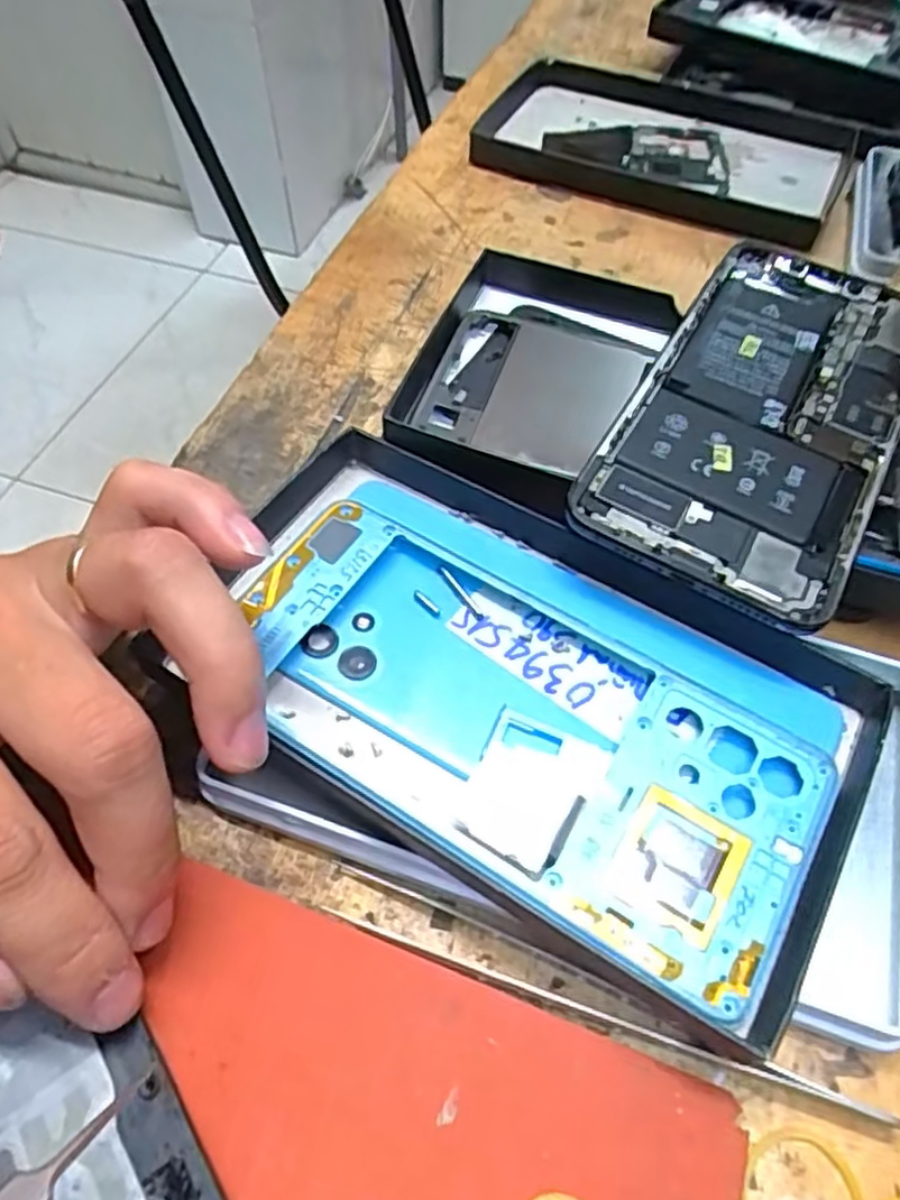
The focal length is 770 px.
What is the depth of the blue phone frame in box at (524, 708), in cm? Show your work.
Edge pixels: (234, 588), (837, 878)
True size ≈ 18.0 cm
Apparent size = √((837 - 234)² + (878 - 588)²) = 669 px
Depth = focal length · true size / apparent size = 770 · 18.0 / 669 = 20.7 cm
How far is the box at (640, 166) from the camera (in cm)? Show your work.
Edge pixels: (485, 110), (837, 195)
True size ≈ 18.1 cm
Apparent size = √((837 - 485)² + (195 - 110)²) = 362 px
Depth = focal length · true size / apparent size = 770 · 18.1 / 362 = 38.5 cm
